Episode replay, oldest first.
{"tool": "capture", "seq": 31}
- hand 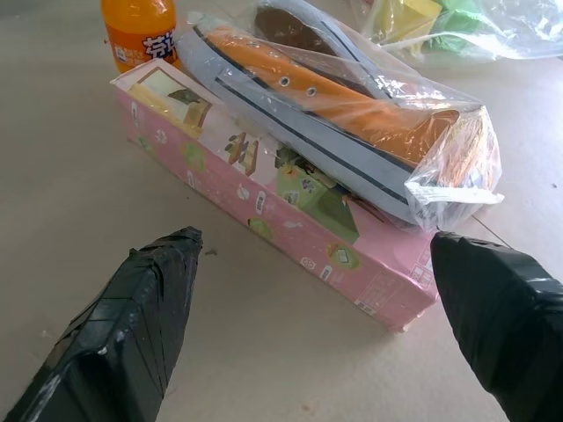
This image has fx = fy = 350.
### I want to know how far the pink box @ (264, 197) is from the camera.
8 inches

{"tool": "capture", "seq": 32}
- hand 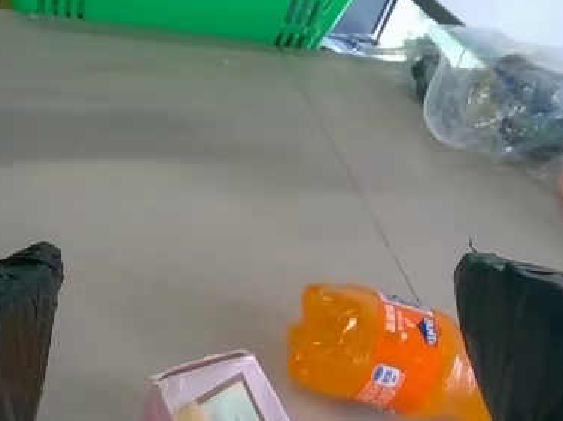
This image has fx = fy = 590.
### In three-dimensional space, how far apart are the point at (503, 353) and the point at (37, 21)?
22 inches

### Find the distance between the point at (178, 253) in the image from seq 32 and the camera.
15 inches

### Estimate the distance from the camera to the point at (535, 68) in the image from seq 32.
24 inches

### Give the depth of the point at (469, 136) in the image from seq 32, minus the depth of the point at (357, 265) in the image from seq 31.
15 inches

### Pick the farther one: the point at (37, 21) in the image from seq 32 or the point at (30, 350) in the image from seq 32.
The point at (37, 21) in the image from seq 32

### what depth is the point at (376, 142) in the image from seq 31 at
7 inches

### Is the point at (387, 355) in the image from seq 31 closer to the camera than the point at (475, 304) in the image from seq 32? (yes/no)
No

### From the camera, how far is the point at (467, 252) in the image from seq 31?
3 inches

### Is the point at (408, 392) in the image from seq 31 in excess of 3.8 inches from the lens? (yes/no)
Yes

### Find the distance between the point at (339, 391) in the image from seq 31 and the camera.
8 inches

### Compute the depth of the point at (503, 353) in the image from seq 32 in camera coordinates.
4 inches

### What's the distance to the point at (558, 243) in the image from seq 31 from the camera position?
12 inches

